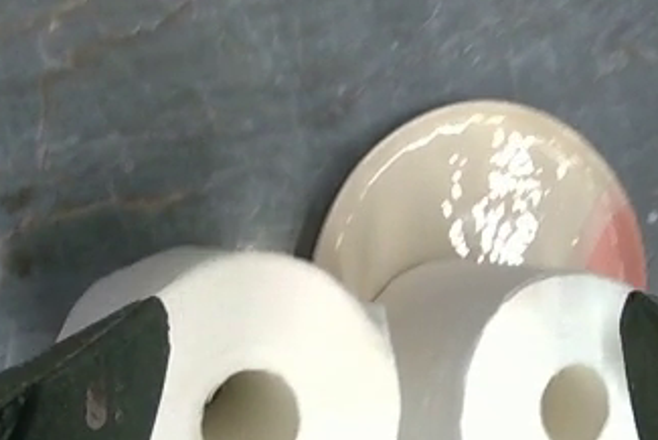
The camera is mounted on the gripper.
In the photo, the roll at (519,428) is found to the right of the gripper.
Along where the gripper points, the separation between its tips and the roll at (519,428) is 4.9 cm.
